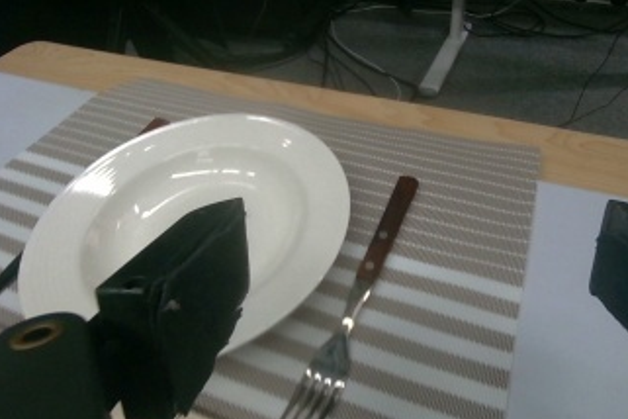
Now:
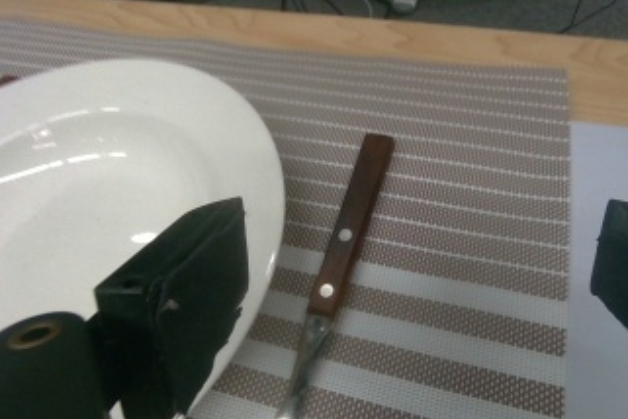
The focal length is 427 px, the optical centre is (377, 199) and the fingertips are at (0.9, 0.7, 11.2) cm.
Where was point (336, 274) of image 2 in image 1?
[375, 257]
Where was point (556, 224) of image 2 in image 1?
[521, 242]
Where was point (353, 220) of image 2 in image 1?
[389, 227]
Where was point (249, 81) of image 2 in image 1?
[321, 136]
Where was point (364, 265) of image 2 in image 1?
[393, 256]
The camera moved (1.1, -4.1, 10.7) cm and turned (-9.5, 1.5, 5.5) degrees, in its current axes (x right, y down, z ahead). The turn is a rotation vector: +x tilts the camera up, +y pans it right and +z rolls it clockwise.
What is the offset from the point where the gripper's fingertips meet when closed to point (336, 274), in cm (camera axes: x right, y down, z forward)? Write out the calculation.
In image 1: (375, 257)
Lens distortion: small
Without the rotation = (375, 257) rotated by (9.5, -1.5, -5.5) degrees = (366, 186)
Shift in y = 186 - 274 = -88 px
Pixels from centre = 186 - 199 = -13 px
Depth = (focal length × move down - pixels from centre × move ahead) / shift = (427 × (-4.1) - (-13) × 10.7) / (-88) = (-1750.7 - (-139.1)) / (-88) = -1611.6 / (-88) = 18.3 cm
Right of the camera = (x - centre x) × depth / focal length = (336 - 377) × 18.3 / 427 = -1.8 cm
Down from the camera = (y - centre y) × depth / focal length = (274 - 199) × 18.3 / 427 = 3.2 cm
Offset = (right, down, depth) - fingertips = (-1.8, 3.2, 18.3) - (0.9, 0.7, 11.2) = (-2.7, 2.5, 7.1) cm
Is that point where the fingertips would close? no
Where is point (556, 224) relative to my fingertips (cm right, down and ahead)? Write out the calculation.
In image 1: (521, 242)
Lens distortion: small
Without the rotation = (521, 242) rotated by (9.5, -1.5, -5.5) degrees = (509, 158)
Shift in y = 158 - 224 = -66 px
Pixels from centre = 158 - 199 = -41 px
Depth = (focal length × move down - pixels from centre × move ahead) / shift = (427 × (-4.1) - (-41) × 10.7) / (-66) = (-1750.7 - (-438.7)) / (-66) = -1312 / (-66) = 19.9 cm
Right of the camera = (x - centre x) × depth / focal length = (556 - 377) × 19.9 / 427 = 8.3 cm
Down from the camera = (y - centre y) × depth / focal length = (224 - 199) × 19.9 / 427 = 1.2 cm
Offset = (right, down, depth) - fingertips = (8.3, 1.2, 19.9) - (0.9, 0.7, 11.2) = (7.4, 0.5, 8.7) cm
Is that point where the fingertips would close? no
